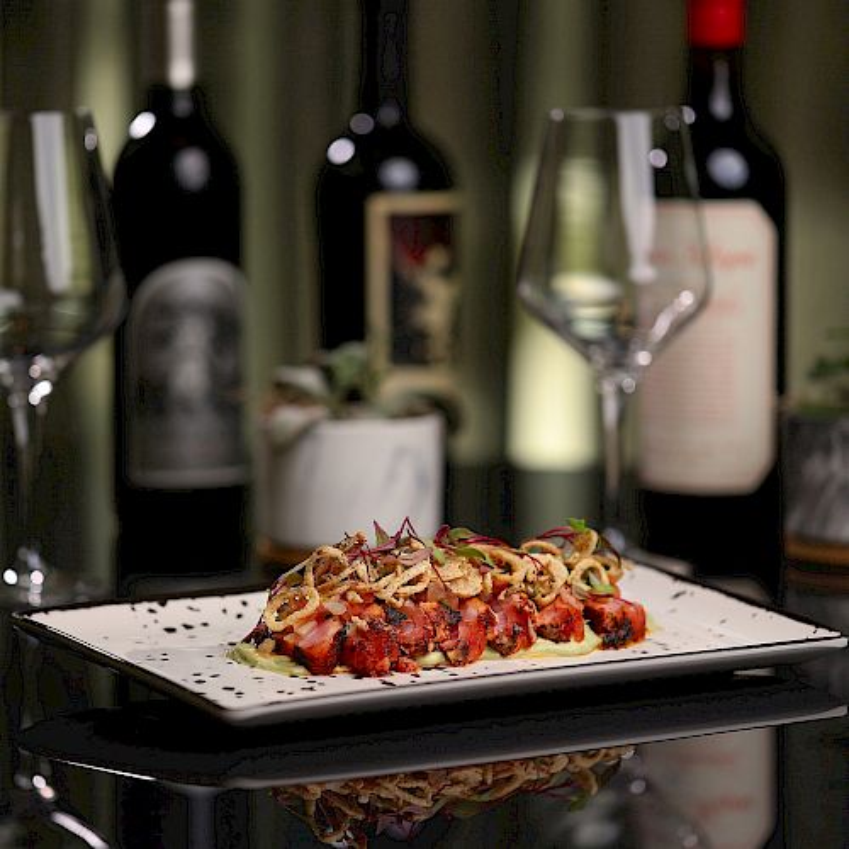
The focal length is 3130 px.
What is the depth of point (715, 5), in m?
1.573
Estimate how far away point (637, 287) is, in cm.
148.1
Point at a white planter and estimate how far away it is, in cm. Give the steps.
Location: (350, 479)
Opposite edges: (257, 496), (444, 461)
Span in the image = √((444 − 257)² + (496 − 461)²) = 190 px
True span ≈ 9.0 cm
Distance = focal length × true span / span in the image = 3130 × 9.0 / 190 = 148.3 cm
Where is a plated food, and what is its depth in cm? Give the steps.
Location: (444, 601)
Opposite edges: (230, 652), (640, 605)
Span in the image = √((640 − 230)² + (652 − 605)²) = 413 px
True span ≈ 15.6 cm
Distance = focal length × true span / span in the image = 3130 × 15.6 / 413 = 118.2 cm
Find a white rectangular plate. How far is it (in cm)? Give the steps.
Location: (260, 695)
Opposite edges: (22, 627), (844, 640)
Span in the image = √((844 − 22)² + (640 − 627)²) = 822 px
True span ≈ 31.3 cm
Distance = focal length × true span / span in the image = 3130 × 31.3 / 822 = 119.2 cm
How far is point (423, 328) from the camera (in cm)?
171.2
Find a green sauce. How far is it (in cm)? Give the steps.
Location: (425, 659)
Opposite edges: (231, 659), (598, 646)
Span in the image = √((598 − 231)² + (659 − 646)²) = 367 px
True span ≈ 13.8 cm
Distance = focal length × true span / span in the image = 3130 × 13.8 / 367 = 117.7 cm
